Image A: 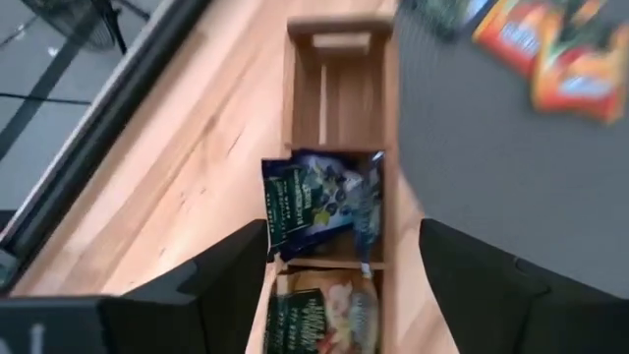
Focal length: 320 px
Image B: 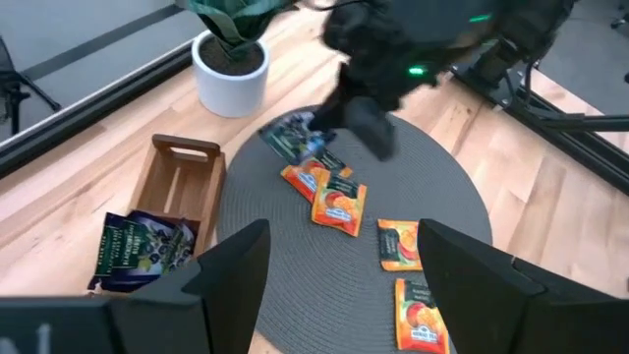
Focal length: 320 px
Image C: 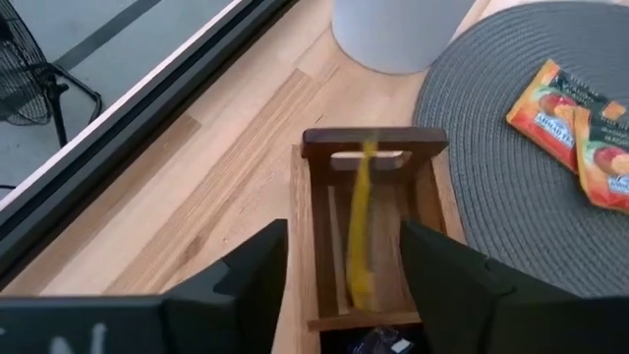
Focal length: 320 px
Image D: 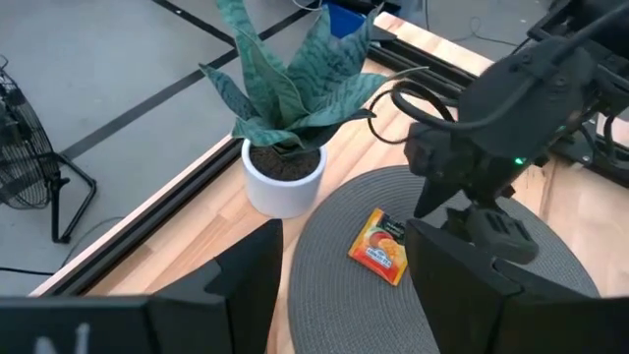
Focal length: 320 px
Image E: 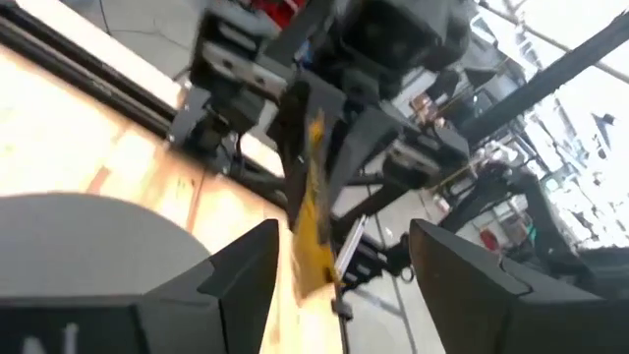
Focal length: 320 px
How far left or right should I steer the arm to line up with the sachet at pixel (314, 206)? 1.1 centimetres to the left
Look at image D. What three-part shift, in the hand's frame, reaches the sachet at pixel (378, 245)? 6.2 centimetres to the right, 14.7 centimetres down, 23.3 centimetres forward
